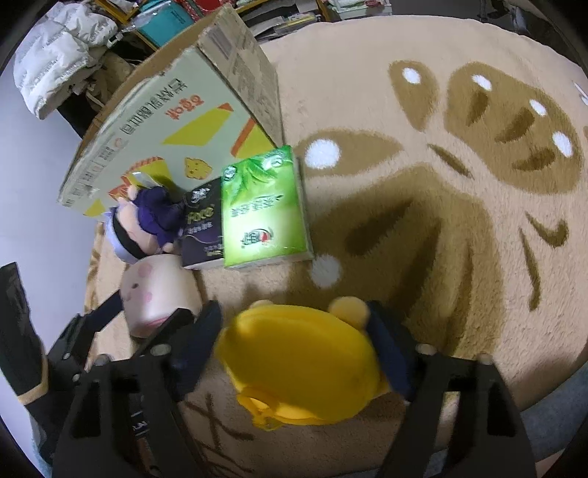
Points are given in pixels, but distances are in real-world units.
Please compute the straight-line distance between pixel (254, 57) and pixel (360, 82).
100mm
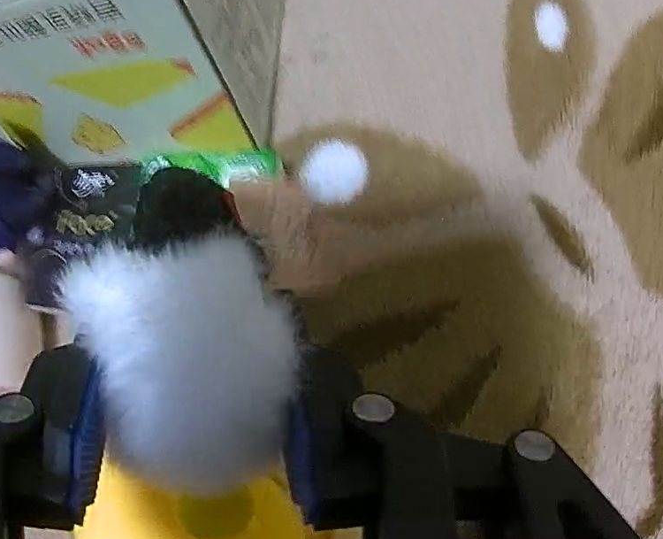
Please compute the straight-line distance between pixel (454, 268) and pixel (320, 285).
51mm
